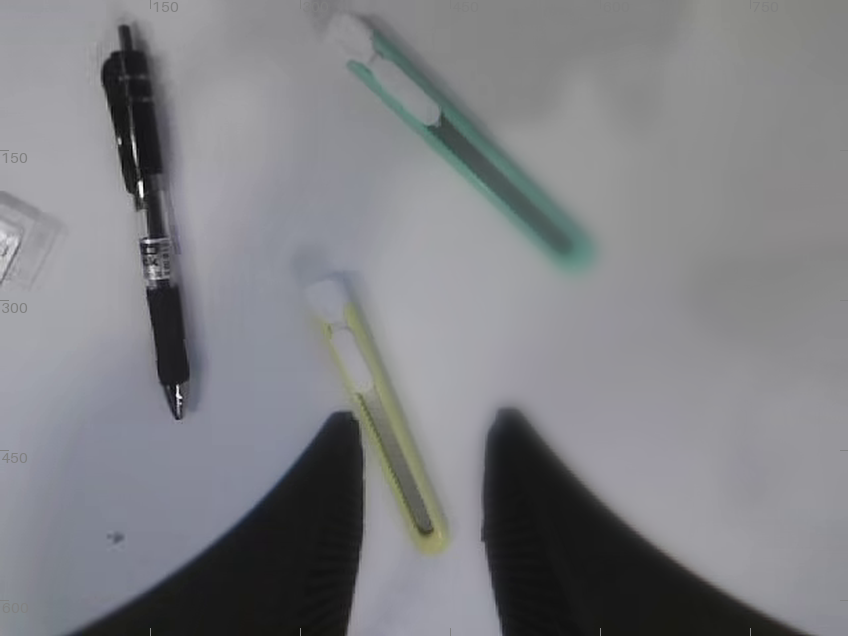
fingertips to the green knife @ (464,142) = 14 centimeters
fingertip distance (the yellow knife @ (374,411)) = 14 centimeters
